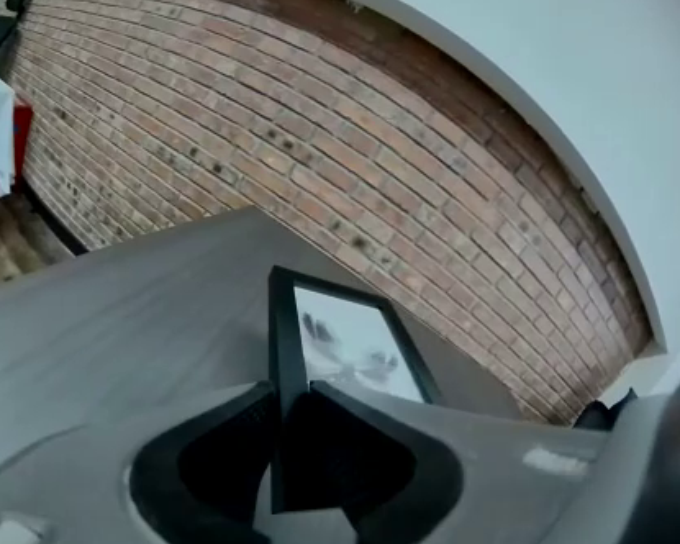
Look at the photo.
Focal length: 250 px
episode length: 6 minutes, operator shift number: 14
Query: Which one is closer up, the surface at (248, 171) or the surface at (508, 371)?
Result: The surface at (248, 171).
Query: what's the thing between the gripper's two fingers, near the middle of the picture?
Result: it's a picture frame with a dark border.
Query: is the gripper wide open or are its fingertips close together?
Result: fingertips close together
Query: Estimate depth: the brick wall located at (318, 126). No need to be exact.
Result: About 66 cm.
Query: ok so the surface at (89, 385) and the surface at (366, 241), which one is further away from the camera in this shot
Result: The surface at (366, 241).
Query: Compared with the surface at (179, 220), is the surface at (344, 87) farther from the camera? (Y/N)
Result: N.
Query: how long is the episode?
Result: 6 minutes
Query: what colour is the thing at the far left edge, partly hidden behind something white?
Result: it's red.
